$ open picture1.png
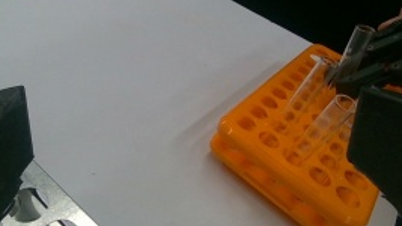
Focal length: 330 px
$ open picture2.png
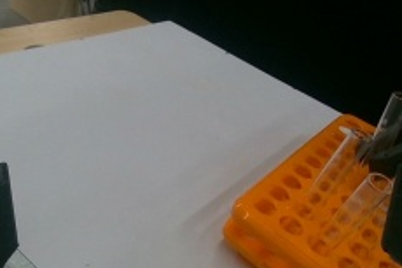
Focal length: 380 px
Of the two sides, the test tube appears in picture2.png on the right.
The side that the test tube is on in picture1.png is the right.
